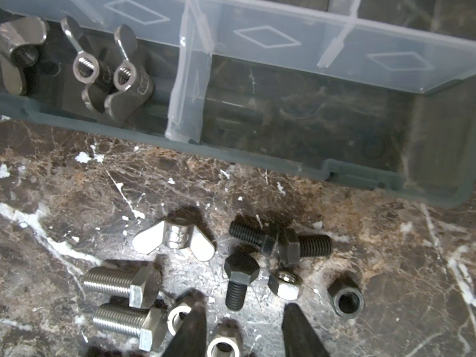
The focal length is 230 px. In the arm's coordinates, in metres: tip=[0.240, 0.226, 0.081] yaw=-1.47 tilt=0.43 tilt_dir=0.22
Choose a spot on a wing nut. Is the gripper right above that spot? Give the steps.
Wing nut: at (173, 240)
Going straight down, the gripper lands at: (250, 268)
Offset right in the picture ≈ -0.051 m
Offset up in the picture ≈ 0.016 m
Picture right, in the arm's axes = (cos(yaw), sin(yaw)) = (cos(-1.47), sin(-1.47)) = (0.101, -0.995)
Picture up, in the arm's axes = (-sin(yaw), cos(yaw)) = (0.995, 0.101)
Move = offset right · picture right + offset up · picture up = -0.051 · (0.101, -0.995) + 0.016 · (0.995, 0.101) = (0.011, 0.052) m
New position = tip + move = (0.240, 0.226) + (0.011, 0.052) = (0.251, 0.278) m
Length of the move = √(0.011² + 0.052²) = 0.053 m
Lined up (within 0.02 m)? 0.053 ≥ 0.02, so no
